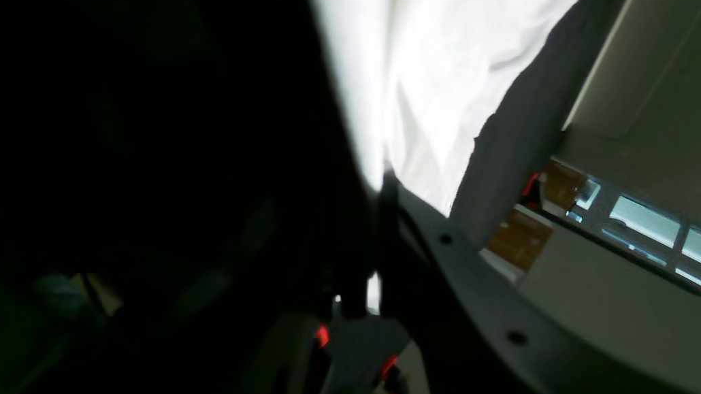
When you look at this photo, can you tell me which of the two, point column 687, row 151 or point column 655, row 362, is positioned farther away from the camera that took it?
point column 655, row 362
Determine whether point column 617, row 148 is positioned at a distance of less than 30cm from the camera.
no
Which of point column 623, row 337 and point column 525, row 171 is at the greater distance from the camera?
point column 623, row 337
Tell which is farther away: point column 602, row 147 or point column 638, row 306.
point column 638, row 306
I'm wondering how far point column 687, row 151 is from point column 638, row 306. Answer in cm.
166.9
